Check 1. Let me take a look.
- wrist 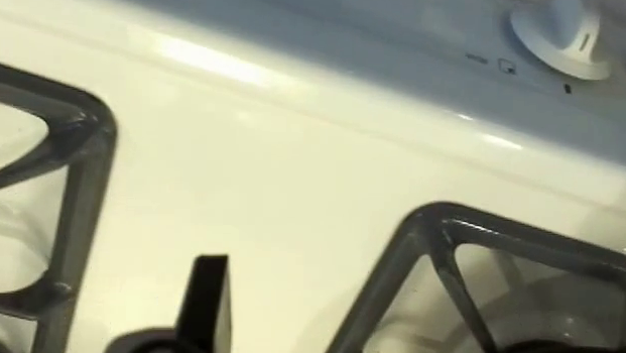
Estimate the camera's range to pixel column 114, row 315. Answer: 399 mm
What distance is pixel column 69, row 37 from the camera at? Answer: 301 mm
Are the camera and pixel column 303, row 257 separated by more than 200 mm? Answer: yes
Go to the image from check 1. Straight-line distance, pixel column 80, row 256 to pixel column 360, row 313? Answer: 147 mm
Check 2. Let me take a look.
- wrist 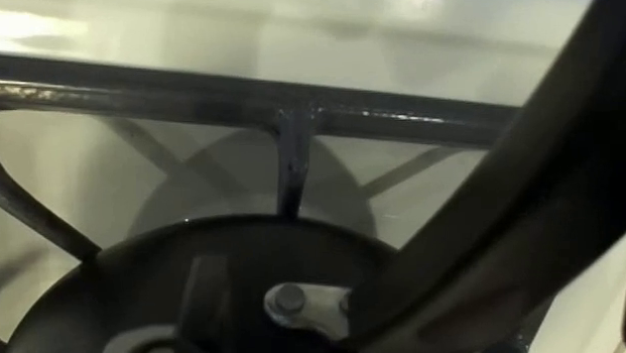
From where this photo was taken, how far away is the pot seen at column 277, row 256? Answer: 222 mm
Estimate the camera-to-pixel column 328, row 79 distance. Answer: 259 mm
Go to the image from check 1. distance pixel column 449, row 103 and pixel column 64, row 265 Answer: 207 mm
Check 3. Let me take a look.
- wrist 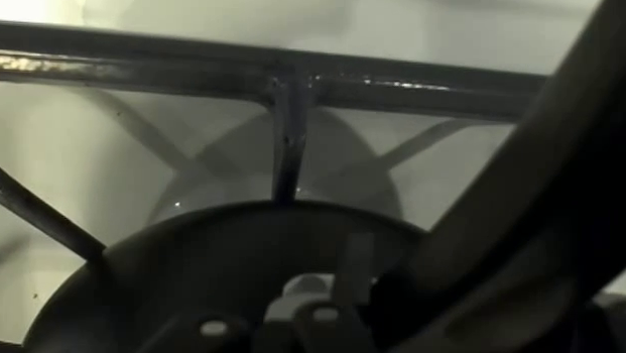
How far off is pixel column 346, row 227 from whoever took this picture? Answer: 208 mm
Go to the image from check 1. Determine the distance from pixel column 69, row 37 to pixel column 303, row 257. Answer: 155 mm
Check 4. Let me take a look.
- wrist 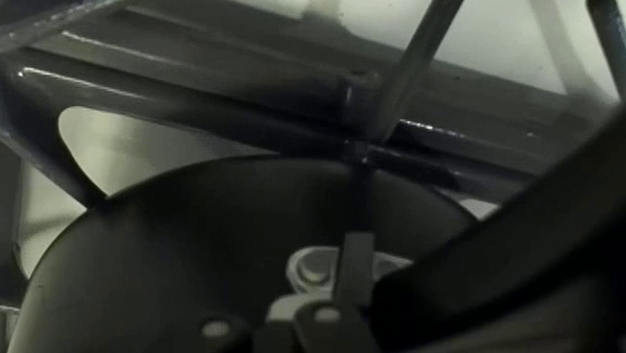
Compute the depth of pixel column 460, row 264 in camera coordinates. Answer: 111 mm
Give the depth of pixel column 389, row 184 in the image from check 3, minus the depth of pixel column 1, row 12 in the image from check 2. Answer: 82 mm
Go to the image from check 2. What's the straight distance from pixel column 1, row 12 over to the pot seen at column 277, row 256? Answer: 114 mm
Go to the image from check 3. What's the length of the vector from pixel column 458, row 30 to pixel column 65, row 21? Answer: 124 mm
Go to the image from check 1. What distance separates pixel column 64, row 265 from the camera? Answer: 373 mm
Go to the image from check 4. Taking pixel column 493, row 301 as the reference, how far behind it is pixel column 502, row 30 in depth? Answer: 159 mm
